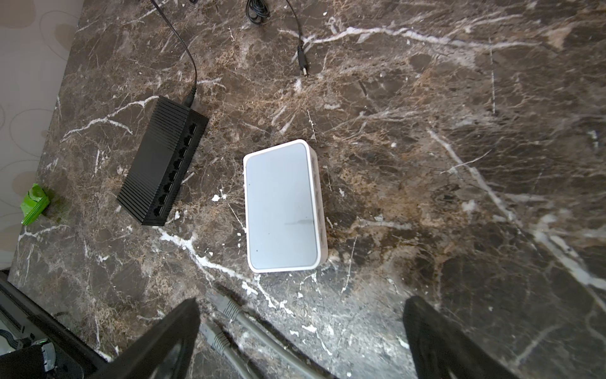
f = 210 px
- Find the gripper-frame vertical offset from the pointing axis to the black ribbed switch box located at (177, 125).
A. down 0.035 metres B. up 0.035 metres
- B. up 0.035 metres
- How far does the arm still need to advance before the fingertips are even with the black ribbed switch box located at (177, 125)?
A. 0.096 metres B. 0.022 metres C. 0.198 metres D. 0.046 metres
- C. 0.198 metres
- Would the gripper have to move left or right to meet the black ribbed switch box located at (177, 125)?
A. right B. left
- B. left
